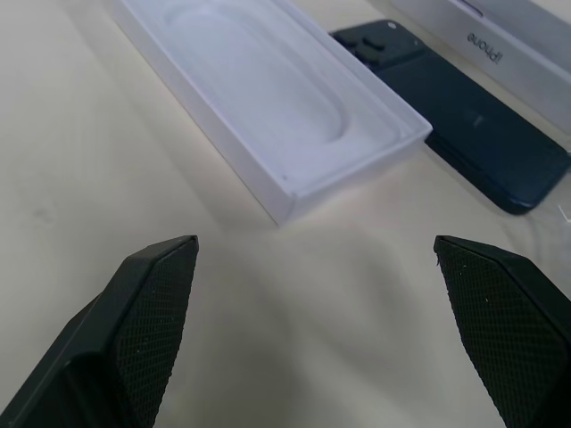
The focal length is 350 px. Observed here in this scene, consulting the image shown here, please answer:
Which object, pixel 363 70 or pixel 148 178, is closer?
pixel 148 178

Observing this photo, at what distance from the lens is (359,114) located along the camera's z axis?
0.593 feet

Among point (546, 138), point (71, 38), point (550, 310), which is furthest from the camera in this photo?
point (546, 138)

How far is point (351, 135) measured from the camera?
17.1 centimetres

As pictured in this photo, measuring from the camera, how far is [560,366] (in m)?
0.057

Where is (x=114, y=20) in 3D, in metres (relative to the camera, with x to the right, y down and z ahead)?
(-0.089, -0.103, 0.180)

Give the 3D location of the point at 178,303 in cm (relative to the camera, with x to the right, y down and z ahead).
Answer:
(-2.5, 2.1, 8.4)

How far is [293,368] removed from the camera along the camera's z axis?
0.362 ft

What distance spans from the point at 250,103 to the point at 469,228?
0.121 metres

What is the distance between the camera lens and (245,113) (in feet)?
0.541

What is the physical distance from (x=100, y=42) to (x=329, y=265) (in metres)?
0.155

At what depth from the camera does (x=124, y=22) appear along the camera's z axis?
0.178m

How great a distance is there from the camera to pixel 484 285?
0.078 meters

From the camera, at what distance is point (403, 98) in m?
0.194

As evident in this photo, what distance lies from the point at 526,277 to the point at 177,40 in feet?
0.608

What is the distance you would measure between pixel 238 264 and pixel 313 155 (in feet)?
0.208

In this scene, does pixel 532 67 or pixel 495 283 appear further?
pixel 532 67

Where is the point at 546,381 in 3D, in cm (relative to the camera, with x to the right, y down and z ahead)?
(4.5, 2.8, 5.9)

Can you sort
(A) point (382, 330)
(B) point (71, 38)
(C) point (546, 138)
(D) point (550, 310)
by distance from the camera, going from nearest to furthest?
(D) point (550, 310) → (A) point (382, 330) → (B) point (71, 38) → (C) point (546, 138)

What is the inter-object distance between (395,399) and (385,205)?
8.0 cm

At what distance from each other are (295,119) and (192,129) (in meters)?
0.050

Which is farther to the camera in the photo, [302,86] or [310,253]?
[302,86]

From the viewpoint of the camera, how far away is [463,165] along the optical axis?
18.0 centimetres
